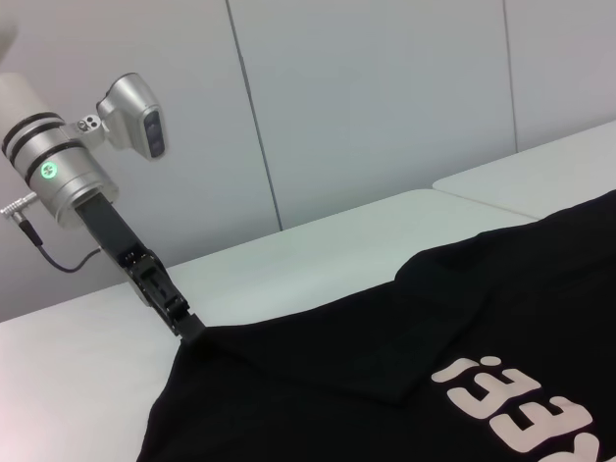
**Question:** What's the range from the camera to the point at column 332, row 90? Roughly is fine. Reply in plain English.
**Answer:** 83 centimetres.

**Question:** How far away does the point at column 302, row 379 sit from the point where this was shot? Roughly is fine. Reply in plain English.
**Answer:** Somewhere near 44 centimetres.

**Question:** closest to cam between the point at column 96, row 297 and the point at column 410, row 432? Reply in plain English.
**Answer:** The point at column 410, row 432, by the look of it.

